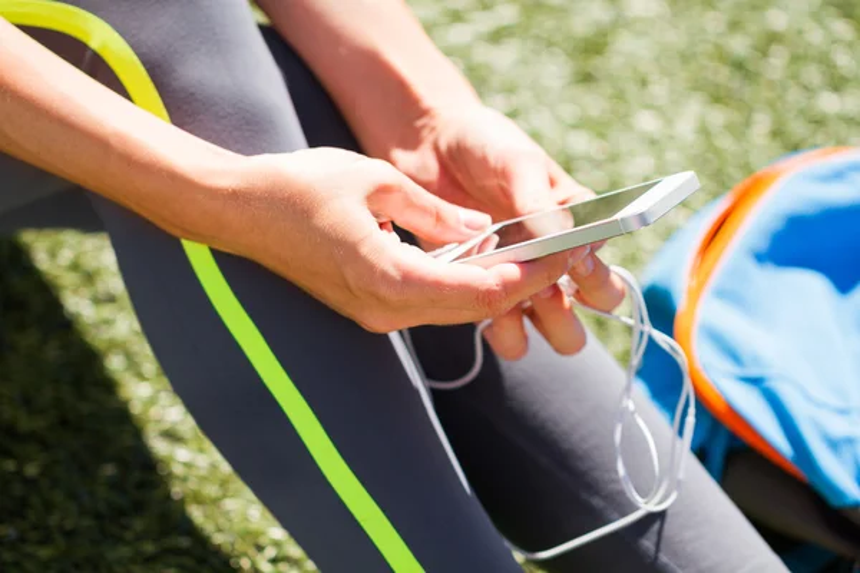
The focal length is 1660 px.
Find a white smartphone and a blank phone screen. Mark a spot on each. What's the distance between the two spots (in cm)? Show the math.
White smartphone: at (574, 222), depth ≈ 67.6 cm
Blank phone screen: at (561, 219), depth ≈ 68.2 cm
Difference across the image ≈ 0.5 cm
Depth difference = 68.2 − 67.6 = 0.6 cm
Distance = √(difference across the image² + depth difference²) = √(0.5² + 0.6²) = 0.8 cm
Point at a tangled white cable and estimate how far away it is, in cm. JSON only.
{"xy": [624, 416], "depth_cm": 75.7}
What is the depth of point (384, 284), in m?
0.642
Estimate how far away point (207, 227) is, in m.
0.666
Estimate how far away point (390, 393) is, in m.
0.692
